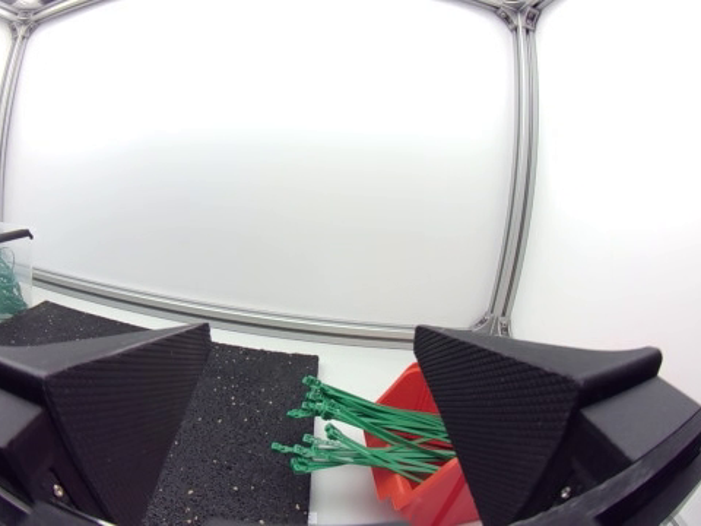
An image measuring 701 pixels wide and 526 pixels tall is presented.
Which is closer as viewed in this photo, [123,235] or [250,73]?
[250,73]

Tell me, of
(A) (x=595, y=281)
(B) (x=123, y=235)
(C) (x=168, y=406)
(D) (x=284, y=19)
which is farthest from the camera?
(B) (x=123, y=235)

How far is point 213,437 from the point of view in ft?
1.013

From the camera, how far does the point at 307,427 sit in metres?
0.361

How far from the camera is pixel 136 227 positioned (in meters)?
0.603

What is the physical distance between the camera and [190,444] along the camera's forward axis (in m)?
0.287

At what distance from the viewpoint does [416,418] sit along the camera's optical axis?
12.38 inches

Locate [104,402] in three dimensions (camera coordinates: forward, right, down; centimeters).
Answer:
(5.2, -5.1, 3.1)

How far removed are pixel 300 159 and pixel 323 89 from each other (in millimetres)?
147

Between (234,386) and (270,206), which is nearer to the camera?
(234,386)

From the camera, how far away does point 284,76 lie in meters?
0.562

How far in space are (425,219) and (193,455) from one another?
554 mm

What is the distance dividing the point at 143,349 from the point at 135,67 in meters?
0.765

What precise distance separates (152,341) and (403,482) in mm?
243

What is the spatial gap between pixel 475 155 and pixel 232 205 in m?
0.494

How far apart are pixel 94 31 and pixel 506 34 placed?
0.991 meters

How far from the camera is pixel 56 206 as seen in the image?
1.884 feet

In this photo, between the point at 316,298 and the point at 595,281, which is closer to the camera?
the point at 595,281

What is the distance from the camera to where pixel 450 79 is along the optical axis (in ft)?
1.898

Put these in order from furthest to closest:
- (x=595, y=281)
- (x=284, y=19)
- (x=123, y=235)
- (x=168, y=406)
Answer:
(x=123, y=235)
(x=284, y=19)
(x=595, y=281)
(x=168, y=406)

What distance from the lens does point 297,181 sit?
60.9 cm

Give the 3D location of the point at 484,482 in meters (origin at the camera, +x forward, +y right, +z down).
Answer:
(0.073, 0.039, 0.061)

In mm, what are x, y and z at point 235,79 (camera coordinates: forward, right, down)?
(555, -220, -362)
